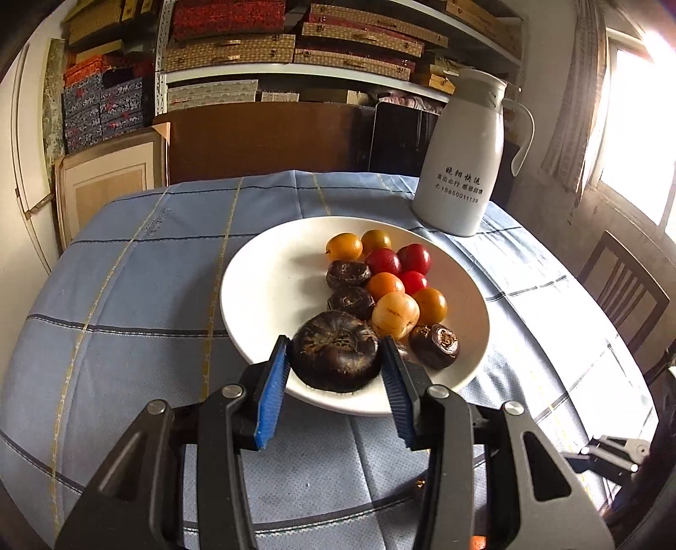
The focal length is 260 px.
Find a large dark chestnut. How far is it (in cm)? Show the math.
Pixel: (336, 351)
Endpoints: (290, 343), (377, 358)
Span in pixels = √((377 − 290)² + (358 − 343)²) = 88 px
Real span ≈ 3.8 cm
Distance = focal length × real span / span in pixels = 260 × 3.8 / 88 = 11.2 cm
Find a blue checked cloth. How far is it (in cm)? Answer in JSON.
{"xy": [140, 271], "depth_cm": 25.4}
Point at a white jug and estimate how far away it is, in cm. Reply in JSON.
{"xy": [461, 165], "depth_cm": 35.3}
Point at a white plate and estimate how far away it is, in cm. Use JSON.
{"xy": [271, 288], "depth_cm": 25.1}
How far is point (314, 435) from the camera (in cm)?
15.8
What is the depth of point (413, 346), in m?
0.200
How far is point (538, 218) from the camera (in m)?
1.157
